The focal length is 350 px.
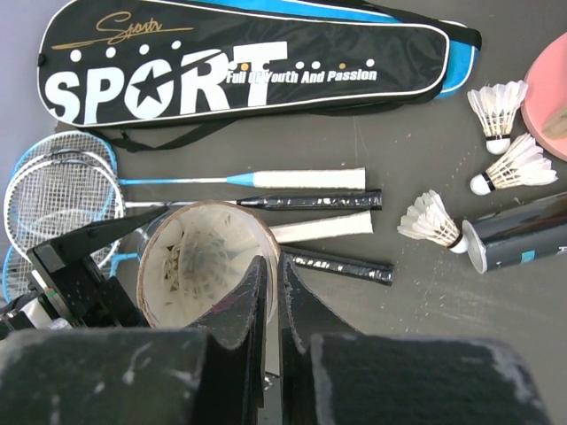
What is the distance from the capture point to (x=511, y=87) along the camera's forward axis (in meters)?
0.40

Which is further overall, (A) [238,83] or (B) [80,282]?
(A) [238,83]

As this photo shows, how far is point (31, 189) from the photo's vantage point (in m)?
0.63

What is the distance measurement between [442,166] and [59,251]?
446mm

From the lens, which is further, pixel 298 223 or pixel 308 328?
pixel 298 223

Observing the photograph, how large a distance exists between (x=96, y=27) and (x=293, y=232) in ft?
1.70

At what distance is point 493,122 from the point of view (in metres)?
0.43

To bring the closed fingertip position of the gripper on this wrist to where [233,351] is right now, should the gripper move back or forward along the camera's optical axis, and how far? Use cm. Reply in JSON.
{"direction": "back", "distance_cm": 10.8}

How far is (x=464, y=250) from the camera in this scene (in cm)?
43.4

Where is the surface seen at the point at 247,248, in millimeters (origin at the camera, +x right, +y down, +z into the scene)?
(-17, 16, 168)

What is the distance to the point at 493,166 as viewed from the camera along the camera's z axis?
16.89 inches

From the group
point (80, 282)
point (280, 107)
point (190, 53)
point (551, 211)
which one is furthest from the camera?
point (190, 53)

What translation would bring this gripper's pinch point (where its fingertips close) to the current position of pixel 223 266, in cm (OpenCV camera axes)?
(-2.6, 0.6, 2.5)

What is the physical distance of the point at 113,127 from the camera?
1.935 feet

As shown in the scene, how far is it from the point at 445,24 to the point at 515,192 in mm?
241

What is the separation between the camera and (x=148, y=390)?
0.03 m

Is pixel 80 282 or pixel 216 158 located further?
pixel 216 158

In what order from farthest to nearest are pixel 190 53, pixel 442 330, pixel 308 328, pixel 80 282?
pixel 190 53
pixel 442 330
pixel 80 282
pixel 308 328

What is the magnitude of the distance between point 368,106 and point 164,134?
334 millimetres

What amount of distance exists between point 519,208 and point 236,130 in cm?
40.3

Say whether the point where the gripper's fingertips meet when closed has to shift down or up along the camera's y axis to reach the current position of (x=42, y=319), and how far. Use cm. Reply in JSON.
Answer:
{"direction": "down", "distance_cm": 5.0}

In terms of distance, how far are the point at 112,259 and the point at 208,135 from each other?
10.33 inches

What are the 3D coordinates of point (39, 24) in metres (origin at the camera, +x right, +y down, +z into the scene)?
(-0.452, -0.355, 0.637)

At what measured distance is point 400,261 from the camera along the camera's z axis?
468 mm

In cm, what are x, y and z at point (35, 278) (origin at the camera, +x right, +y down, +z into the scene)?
(-17.8, 4.5, 24.7)

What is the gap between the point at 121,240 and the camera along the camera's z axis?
58.4 cm

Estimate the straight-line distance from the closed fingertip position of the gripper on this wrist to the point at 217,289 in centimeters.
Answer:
4.1
